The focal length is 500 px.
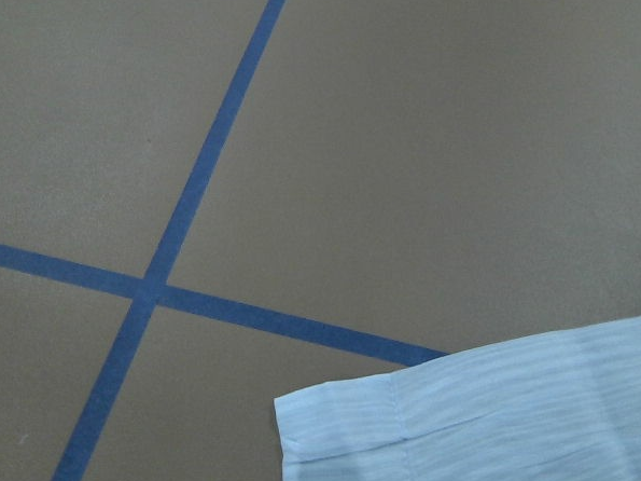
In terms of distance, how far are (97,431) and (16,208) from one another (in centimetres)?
11.2

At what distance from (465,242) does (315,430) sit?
0.11 metres

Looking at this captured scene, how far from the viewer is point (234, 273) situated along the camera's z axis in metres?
0.22

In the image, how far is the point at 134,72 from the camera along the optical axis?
28.0cm

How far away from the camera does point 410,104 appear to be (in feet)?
0.94

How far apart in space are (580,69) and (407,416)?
0.25 meters

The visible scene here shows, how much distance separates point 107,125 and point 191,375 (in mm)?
141

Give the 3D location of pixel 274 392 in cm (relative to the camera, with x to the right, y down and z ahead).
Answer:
(-1.8, 6.0, 19.9)

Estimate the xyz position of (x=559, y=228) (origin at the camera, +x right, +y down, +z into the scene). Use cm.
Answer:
(12.0, -0.6, 25.1)

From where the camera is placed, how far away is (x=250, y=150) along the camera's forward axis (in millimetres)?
260

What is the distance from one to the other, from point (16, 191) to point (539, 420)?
9.92 inches

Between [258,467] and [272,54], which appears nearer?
[258,467]

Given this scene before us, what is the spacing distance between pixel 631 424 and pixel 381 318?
4.32 inches

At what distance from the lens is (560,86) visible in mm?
304

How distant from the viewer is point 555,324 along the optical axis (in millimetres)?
224

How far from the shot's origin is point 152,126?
26.2cm

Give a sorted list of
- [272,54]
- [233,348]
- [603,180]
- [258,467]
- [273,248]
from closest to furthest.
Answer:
[258,467]
[233,348]
[273,248]
[603,180]
[272,54]

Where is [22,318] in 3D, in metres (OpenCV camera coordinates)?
(-0.123, 0.032, 0.206)

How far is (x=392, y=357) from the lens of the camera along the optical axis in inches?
8.27

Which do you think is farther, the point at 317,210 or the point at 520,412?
the point at 317,210

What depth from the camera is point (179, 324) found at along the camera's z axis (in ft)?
0.69

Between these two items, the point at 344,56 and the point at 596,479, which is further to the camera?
the point at 344,56

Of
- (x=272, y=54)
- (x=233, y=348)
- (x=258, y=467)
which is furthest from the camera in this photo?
(x=272, y=54)
